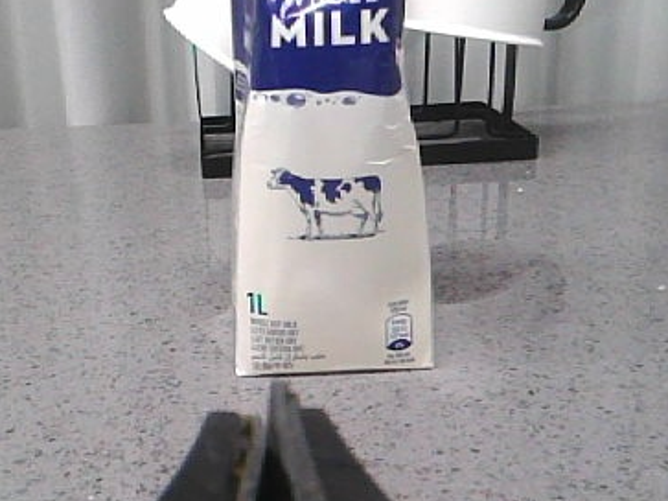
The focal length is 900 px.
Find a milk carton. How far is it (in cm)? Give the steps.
Position in the image: (332, 291)
Endpoints: (241, 117), (409, 117)
Span in pixels = 409 - 241 = 168 px
True span ≈ 5.5 cm
Depth = focal length · true span / span in pixels = 900 · 5.5 / 168 = 29.5 cm
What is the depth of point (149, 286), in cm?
43.1
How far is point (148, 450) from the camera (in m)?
0.298
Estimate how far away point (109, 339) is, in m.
0.379
